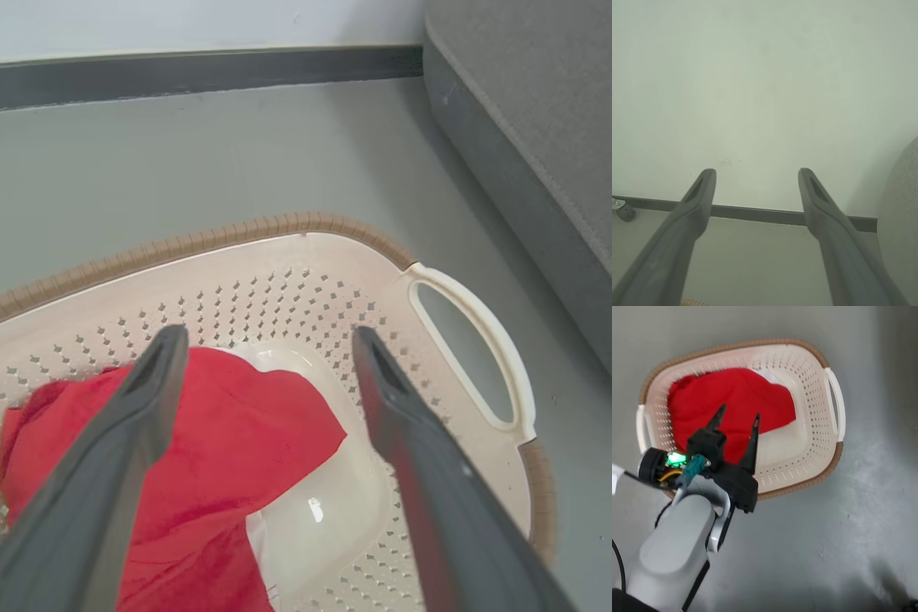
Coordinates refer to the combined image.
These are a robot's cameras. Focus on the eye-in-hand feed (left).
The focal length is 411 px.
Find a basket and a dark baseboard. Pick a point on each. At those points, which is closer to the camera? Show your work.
Basket: at (128, 256), depth ≈ 21.3 cm
Dark baseboard: at (60, 81), depth ≈ 41.3 cm
Depths: 21.3 < 41.3
Closer to the camera: basket
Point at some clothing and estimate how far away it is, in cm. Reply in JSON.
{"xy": [230, 443], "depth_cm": 27.4}
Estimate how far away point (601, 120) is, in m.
0.308
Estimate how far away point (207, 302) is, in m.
0.273
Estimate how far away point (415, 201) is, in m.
0.475
